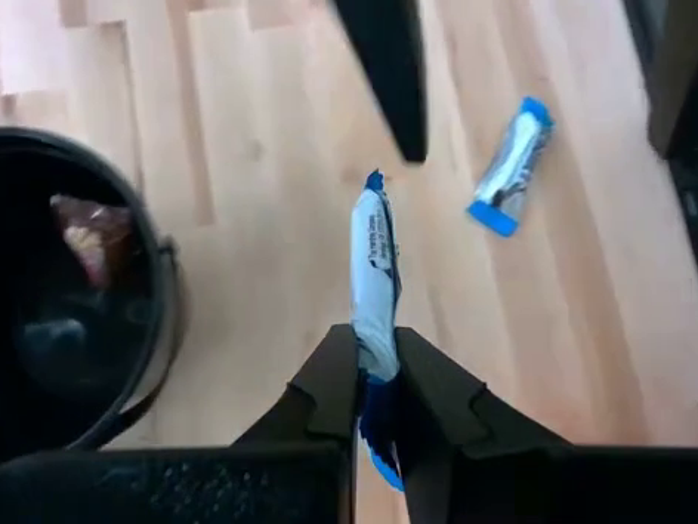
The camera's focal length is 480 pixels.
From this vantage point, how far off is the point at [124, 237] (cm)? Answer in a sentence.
The point at [124, 237] appears at a camera distance of 24.5 centimeters.
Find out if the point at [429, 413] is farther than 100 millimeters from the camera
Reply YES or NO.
NO.
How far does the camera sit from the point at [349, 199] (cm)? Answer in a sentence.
In this image, the depth of the point at [349, 199] is roughly 32.4 centimeters.
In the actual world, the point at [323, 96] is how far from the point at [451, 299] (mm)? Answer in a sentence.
The straight-line distance between the point at [323, 96] and the point at [451, 299] is 164 millimeters.
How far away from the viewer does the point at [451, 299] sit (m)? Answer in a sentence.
The camera is separated from the point at [451, 299] by 0.319 meters.
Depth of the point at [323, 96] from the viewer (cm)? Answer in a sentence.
In camera coordinates, the point at [323, 96] has a depth of 33.3 centimeters.
